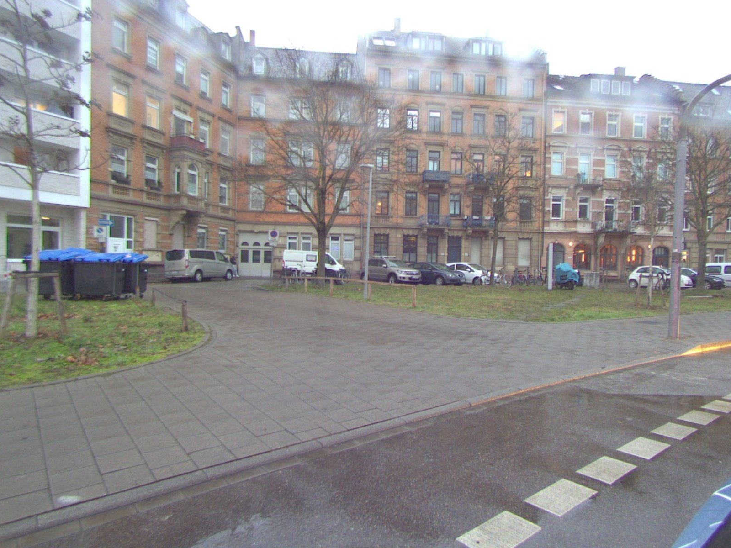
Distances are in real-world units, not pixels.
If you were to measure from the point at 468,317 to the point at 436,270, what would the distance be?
47.9ft

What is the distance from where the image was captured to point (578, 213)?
4021 centimetres

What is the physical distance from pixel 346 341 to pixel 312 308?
5.09m

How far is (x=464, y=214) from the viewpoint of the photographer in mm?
38587

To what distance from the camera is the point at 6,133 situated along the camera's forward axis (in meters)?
6.39

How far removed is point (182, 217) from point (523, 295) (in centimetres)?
2309

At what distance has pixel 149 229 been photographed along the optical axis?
2882 centimetres

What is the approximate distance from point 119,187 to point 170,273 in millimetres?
5679

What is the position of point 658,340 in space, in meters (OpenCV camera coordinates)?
(6.10, 1.34, 9.49)

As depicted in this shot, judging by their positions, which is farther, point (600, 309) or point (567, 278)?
point (567, 278)

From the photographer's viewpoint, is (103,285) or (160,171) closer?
(103,285)

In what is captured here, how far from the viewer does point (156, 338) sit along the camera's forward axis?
797 centimetres

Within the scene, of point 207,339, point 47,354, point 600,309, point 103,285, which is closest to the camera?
point 47,354

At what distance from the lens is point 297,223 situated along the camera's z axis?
3732 cm

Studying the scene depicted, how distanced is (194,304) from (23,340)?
6.97m

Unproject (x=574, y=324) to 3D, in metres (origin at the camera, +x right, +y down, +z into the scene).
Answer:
(5.09, 1.18, 11.09)

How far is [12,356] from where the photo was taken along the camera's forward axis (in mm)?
6209

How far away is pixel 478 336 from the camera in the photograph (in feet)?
29.3

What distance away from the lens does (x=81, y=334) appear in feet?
24.2

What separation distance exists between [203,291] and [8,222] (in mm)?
16254

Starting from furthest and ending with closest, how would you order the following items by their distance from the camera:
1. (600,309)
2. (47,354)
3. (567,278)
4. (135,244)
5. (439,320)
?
(135,244) > (567,278) > (600,309) > (439,320) > (47,354)

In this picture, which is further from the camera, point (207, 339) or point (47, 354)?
point (207, 339)

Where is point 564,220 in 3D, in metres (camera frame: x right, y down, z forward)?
(17.59, -4.58, 40.08)
